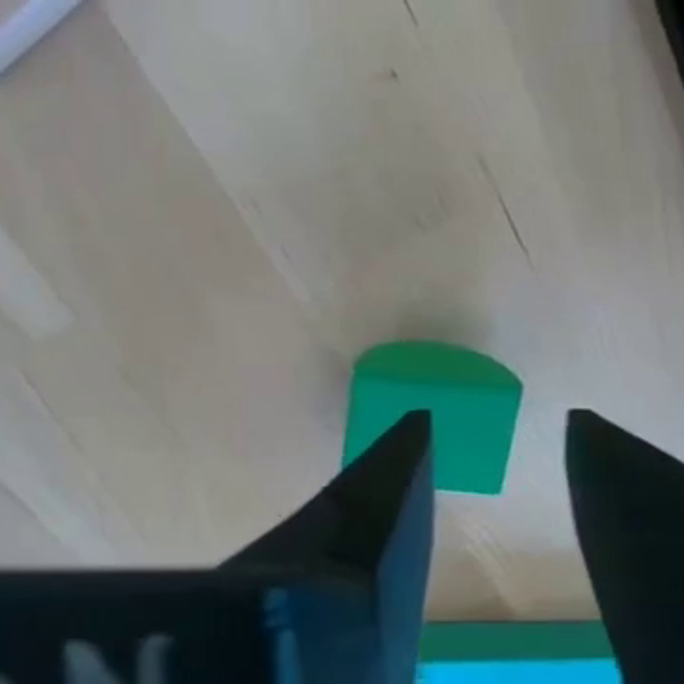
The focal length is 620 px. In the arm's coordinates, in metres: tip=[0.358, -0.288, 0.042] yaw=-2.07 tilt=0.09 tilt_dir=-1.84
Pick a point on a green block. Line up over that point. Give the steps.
Green block: pixel (436, 377)
Spot straight below the gripper: (466, 373)
Offset right in the picture ~ -0.008 m
Offset up in the picture ~ -0.001 m
Picture right, in the arm's axes = (cos(yaw), sin(yaw)) = (cos(-2.07), sin(-2.07)) = (-0.479, -0.878)
Picture up, in the arm's axes = (-sin(yaw), cos(yaw)) = (0.878, -0.479)
Move = offset right * picture right + offset up * picture up = -0.008 * (-0.479, -0.878) + (-0.001) * (0.878, -0.479) = (0.003, 0.008) m
Target = tip + move = (0.358, -0.288) + (0.003, 0.008) = (0.361, -0.280) m
Distance to move = sqrt(0.003**2 + 0.008**2) = 0.009 m
Lined up before the move (within 0.02 m)? 0.009 < 0.02, so yes
